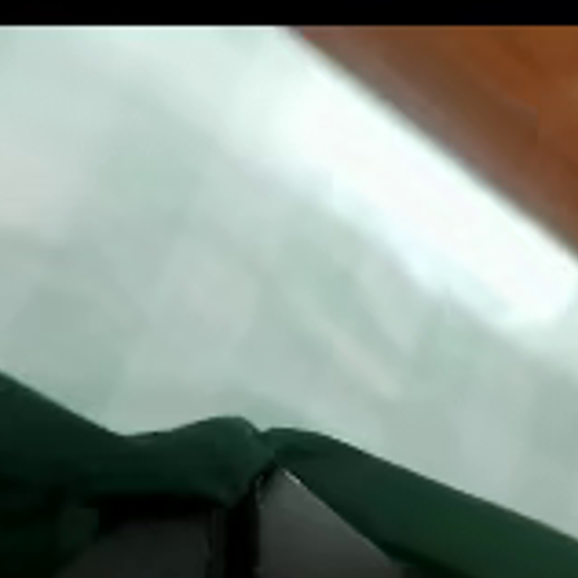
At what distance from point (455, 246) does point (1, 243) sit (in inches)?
7.72

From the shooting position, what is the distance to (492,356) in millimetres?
391

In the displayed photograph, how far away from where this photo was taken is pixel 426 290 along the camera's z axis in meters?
0.374

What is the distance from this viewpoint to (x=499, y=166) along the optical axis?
1.327 ft

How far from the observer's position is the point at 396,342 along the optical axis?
362 mm

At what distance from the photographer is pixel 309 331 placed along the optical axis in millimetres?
339

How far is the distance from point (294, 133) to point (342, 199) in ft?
0.106

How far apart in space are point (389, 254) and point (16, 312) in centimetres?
15.6

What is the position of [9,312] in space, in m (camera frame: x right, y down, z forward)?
(-0.089, 0.007, 0.275)

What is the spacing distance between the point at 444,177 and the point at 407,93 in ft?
0.128

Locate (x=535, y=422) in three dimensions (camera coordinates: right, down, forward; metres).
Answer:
(0.112, 0.061, 0.403)

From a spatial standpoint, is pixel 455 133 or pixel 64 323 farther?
pixel 455 133

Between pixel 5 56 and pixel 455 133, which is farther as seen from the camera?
pixel 455 133

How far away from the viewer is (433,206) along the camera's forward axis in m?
0.380

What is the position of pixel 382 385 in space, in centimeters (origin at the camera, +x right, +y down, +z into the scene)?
(3.8, 3.9, 35.6)

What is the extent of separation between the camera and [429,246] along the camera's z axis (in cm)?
37.7

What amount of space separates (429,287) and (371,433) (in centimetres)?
6.8

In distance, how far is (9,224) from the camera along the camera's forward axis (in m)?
0.278

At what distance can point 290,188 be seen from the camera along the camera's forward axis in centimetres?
34.0

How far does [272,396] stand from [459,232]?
11.9cm
